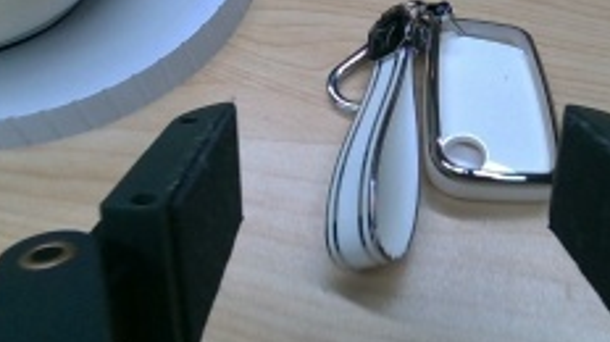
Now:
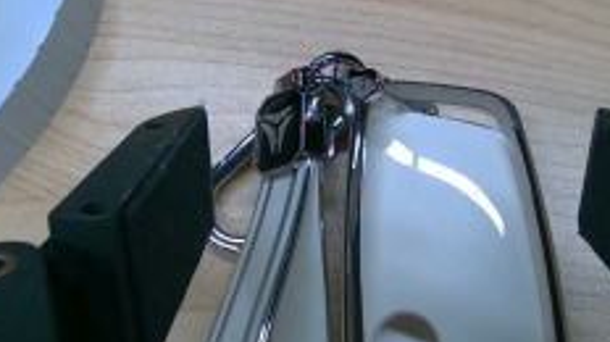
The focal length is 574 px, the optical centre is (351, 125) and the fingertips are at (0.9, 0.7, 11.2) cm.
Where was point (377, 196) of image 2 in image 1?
[446, 77]
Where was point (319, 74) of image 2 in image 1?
[410, 8]
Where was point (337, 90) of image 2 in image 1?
[422, 16]
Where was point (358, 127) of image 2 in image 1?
[434, 40]
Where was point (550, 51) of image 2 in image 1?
[553, 17]
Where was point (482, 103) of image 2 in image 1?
[510, 34]
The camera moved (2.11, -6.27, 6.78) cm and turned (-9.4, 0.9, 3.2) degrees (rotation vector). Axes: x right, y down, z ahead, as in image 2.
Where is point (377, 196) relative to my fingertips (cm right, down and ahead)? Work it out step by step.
Same point in image 1: (446, 77)
Lens distortion: small
Without the rotation = (446, 77) rotated by (9.4, -0.9, -3.2) degrees = (434, -25)
Shift in y = -25 - 196 = -221 px
Pixels from centre = -25 - 125 = -150 px
Depth = (focal length · move down - pixels from centre · move ahead) / shift = (574 · (-6.27) - (-150) · 6.78) / (-221) = (-3598.98 - (-1017)) / (-221) = -2581.98 / (-221) = 11.7 cm
Right of the camera = (x - centre x) · depth / focal length = (377 - 351) · 11.7 / 574 = 0.5 cm
Down from the camera = (y - centre y) · depth / focal length = (196 - 125) · 11.7 / 574 = 1.4 cm
From the fingertips = (right, down, depth) - fingertips = (0.5, 1.4, 11.7) - (0.9, 0.7, 11.2) = (-0.4, 0.7, 0.5) cm
Between the fingers? yes
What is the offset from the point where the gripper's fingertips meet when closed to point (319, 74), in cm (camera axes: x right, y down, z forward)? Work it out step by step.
Same point in image 1: (410, 8)
Lens distortion: small
Without the rotation = (410, 8) rotated by (9.4, -0.9, -3.2) degrees = (394, -97)
Shift in y = -97 - 74 = -171 px
Pixels from centre = -97 - 125 = -222 px
Depth = (focal length · move down - pixels from centre · move ahead) / shift = (574 · (-6.27) - (-222) · 6.78) / (-171) = (-3598.98 - (-1505.16)) / (-171) = -2093.82 / (-171) = 12.2 cm
Right of the camera = (x - centre x) · depth / focal length = (319 - 351) · 12.2 / 574 = -0.7 cm
Down from the camera = (y - centre y) · depth / focal length = (74 - 125) · 12.2 / 574 = -1.1 cm
From the fingertips = (right, down, depth) - fingertips = (-0.7, -1.1, 12.2) - (0.9, 0.7, 11.2) = (-1.6, -1.8, 1.0) cm
Between the fingers? maybe
